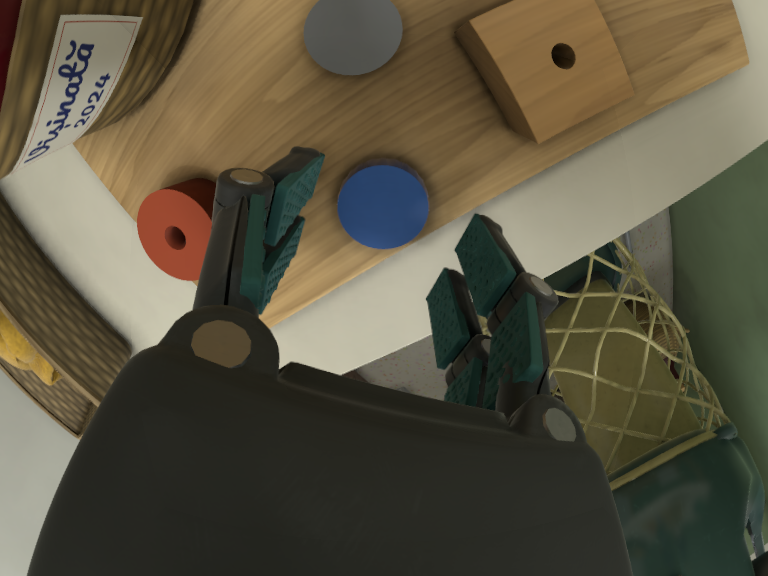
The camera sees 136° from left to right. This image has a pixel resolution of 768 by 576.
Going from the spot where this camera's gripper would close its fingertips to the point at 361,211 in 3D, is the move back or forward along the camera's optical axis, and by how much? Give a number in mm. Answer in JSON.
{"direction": "forward", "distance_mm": 36}

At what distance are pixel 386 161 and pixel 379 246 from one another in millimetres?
46

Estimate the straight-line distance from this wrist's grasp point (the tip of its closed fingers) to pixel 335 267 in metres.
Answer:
0.077

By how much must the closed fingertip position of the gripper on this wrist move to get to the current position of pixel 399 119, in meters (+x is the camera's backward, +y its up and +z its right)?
(-0.019, 0.069, 0.009)

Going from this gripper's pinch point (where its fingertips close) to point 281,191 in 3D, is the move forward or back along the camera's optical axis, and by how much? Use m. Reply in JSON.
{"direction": "back", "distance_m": 0.045}

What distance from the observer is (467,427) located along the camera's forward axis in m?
0.043

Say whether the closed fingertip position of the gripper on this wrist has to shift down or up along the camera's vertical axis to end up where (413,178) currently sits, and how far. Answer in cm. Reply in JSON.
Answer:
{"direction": "up", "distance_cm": 3.8}

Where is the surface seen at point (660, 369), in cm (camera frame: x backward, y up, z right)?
(-54.3, -18.9, 64.3)

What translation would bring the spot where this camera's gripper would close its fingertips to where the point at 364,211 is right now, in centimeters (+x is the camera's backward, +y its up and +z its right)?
(-3.6, 2.4, -0.8)

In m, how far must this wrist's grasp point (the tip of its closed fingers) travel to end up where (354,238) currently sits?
0.049

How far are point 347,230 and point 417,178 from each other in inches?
1.82

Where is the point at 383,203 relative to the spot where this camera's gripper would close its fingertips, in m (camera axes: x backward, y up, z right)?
(-0.033, 0.027, 0.001)

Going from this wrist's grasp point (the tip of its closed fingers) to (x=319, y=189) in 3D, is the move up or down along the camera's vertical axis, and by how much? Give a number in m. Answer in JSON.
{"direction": "up", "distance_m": 0.039}

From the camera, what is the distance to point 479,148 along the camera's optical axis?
154 mm

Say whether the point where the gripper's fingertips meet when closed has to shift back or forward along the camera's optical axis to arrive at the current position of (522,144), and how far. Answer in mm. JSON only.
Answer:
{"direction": "forward", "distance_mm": 22}

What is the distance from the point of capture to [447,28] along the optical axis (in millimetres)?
118

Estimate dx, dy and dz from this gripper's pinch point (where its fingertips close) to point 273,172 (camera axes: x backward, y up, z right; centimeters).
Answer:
(4.1, 1.8, -3.1)

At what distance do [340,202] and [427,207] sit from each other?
0.147 feet

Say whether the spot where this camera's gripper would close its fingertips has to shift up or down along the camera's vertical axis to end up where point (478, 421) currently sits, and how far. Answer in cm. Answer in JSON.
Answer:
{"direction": "down", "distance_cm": 3.7}

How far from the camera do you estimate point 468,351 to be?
0.111 m
